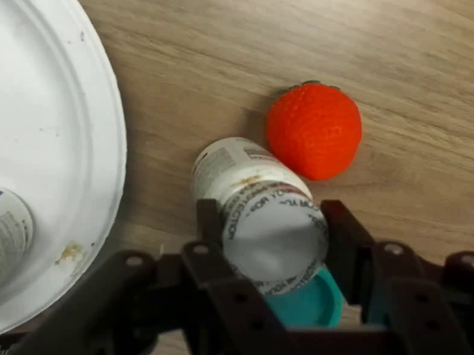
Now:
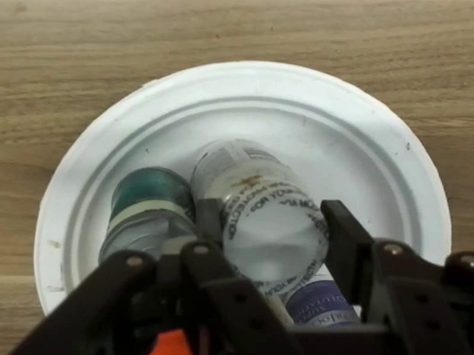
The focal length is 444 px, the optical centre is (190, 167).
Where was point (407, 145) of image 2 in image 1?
[81, 35]
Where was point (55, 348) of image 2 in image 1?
on the gripper
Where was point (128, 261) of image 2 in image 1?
on the gripper
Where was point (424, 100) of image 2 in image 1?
[137, 12]
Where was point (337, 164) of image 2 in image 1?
[26, 53]
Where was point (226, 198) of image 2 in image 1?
moved
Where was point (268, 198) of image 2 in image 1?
moved
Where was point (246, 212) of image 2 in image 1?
moved
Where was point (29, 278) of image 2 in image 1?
out of view
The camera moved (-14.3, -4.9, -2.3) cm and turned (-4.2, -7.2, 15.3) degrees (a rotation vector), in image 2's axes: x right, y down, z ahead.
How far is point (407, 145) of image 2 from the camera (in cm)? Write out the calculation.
In image 1: (81, 35)
Lens distortion: small
With the camera's turn undone = (81, 35) rotated by (4.2, 7.2, -15.3) degrees = (102, 30)
Parallax in x = 102 − 407 = -305 px
Pixels from centre = 102 − 190 = -88 px
Depth = (focal length × move right − pixels from centre × move ahead) ÷ parallax = (444 × (-14.3) − (-88) × (-2.3)) ÷ (-305) = (-6349.2 − 202.4) ÷ (-305) = -6551.6 ÷ (-305) = 21.5 cm
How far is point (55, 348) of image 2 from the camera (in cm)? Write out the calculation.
In image 1: it moves with the camera, so can't triangulate
Depth by eye ≈ 8.8 cm
